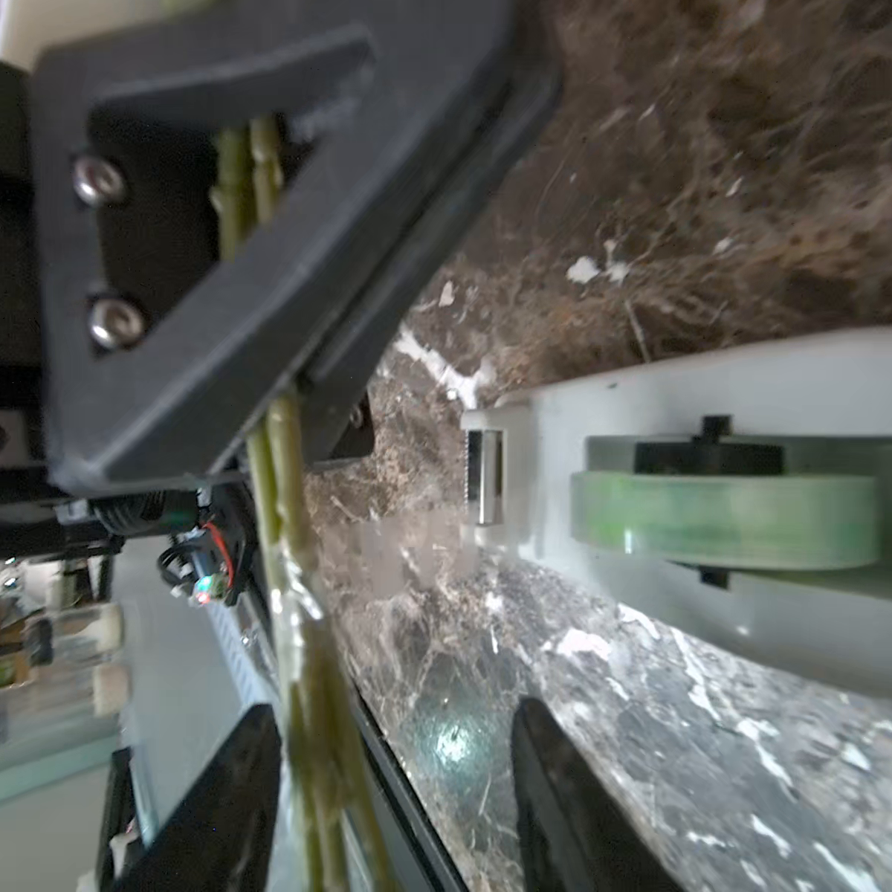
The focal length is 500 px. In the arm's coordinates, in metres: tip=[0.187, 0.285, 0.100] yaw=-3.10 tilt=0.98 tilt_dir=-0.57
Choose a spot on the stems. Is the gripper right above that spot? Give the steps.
Stems: pixel (308, 732)
Going straight down, the gripper lands at: (630, 629)
Offset right in the image ≈ 0.007 m (as if seen from straight overhead; perspective puts the point's pixel left of the landing spot)
Offset up in the image ≈ 0.009 m (as if seen from straight overhead; perspective puts the point's pixel below the landing spot)
Image right, in the arm's axes = (cos(yaw), sin(yaw)) = (cos(-3.10), sin(-3.10)) = (-0.999, -0.042)
Image up, in the arm's axes = (-sin(yaw), cos(yaw)) = (0.042, -0.999)
Move = offset right × image right + offset up × image up = 0.007 × (-0.999, -0.042) + 0.009 × (0.042, -0.999) = (-0.007, -0.009) m
New position = tip + move = (0.187, 0.285) + (-0.007, -0.009) = (0.180, 0.276) m
Distance to move = √((-0.007)² + (-0.009)²) = 0.011 m
Lined up (within 0.02 m)? 0.011 < 0.02, so yes
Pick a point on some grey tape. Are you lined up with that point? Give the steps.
Grey tape: pixel (764, 502)
Going straight down, the gripper lands at: (630, 629)
Offset right in the image ≈ 0.049 m
Offset up in the image ≈ 0.042 m
Image right, in the arm's axes = (cos(yaw), sin(yaw)) = (cos(-3.10), sin(-3.10)) = (-0.999, -0.042)
Image up, in the arm's axes = (-sin(yaw), cos(yaw)) = (0.042, -0.999)
Move = offset right × image right + offset up × image up = 0.049 × (-0.999, -0.042) + 0.042 × (0.042, -0.999) = (-0.047, -0.044) m
New position = tip + move = (0.187, 0.285) + (-0.047, -0.044) = (0.140, 0.241) m
Distance to move = √((-0.047)² + (-0.044)²) = 0.064 m
Lined up (within 0.02 m)? 0.064 ≥ 0.02, so no
